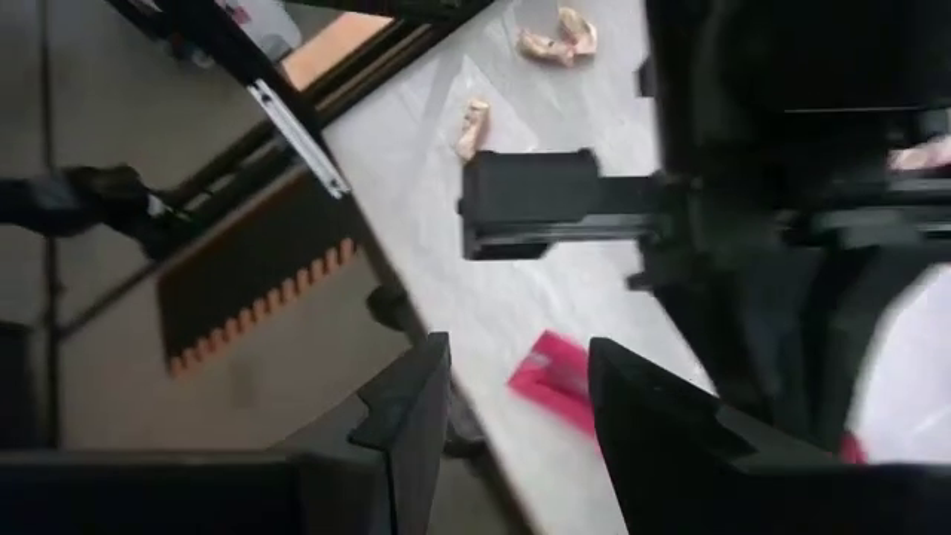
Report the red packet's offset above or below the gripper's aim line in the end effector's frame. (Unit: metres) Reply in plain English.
0.167 m down.
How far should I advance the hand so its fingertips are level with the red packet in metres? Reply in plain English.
The red packet: 0.246 m.
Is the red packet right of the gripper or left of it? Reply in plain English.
right
